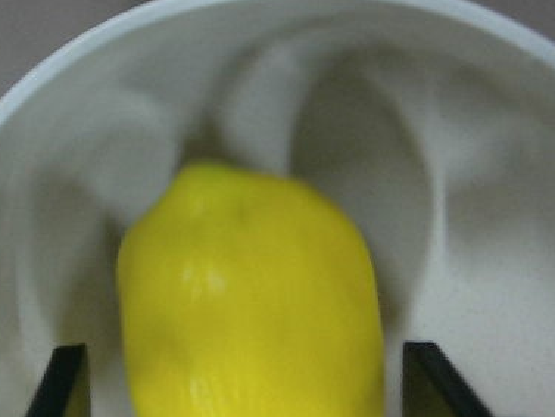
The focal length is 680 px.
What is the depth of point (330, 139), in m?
0.188
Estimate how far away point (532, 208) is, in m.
0.170
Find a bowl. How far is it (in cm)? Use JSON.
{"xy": [495, 174], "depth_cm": 17.9}
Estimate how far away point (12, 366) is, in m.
0.160
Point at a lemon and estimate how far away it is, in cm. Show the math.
Pixel: (253, 336)
Edge pixels: (122, 321), (379, 321)
Apparent size = 379 - 122 = 257 px
Actual size ≈ 5.5 cm
Distance from the camera = focal length × actual size / apparent size = 680 × 5.5 / 257 = 14.6 cm
